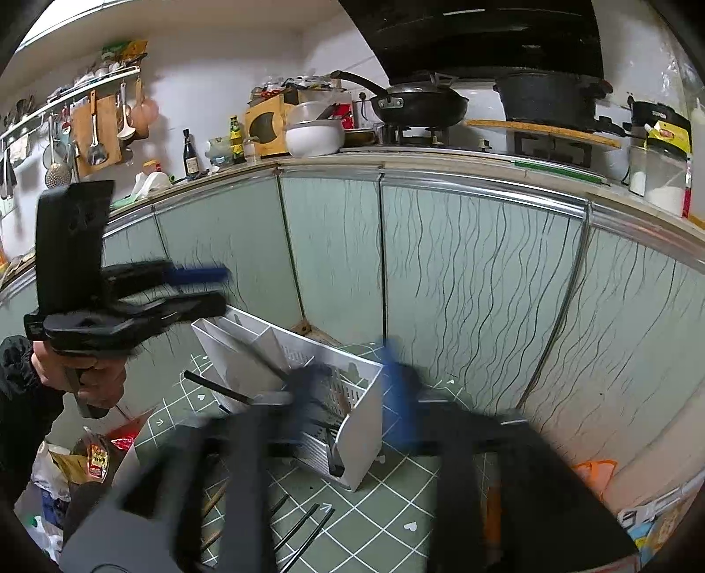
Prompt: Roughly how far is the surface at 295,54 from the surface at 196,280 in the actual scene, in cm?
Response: 172.8

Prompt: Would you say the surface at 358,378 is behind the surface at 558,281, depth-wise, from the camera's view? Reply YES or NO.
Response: NO.

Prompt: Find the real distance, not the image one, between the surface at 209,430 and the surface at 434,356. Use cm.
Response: 70.2

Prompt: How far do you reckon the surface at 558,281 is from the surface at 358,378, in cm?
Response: 39.3

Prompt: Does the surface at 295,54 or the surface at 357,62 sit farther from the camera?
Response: surface at 295,54

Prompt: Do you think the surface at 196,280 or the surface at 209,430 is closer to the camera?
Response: surface at 209,430

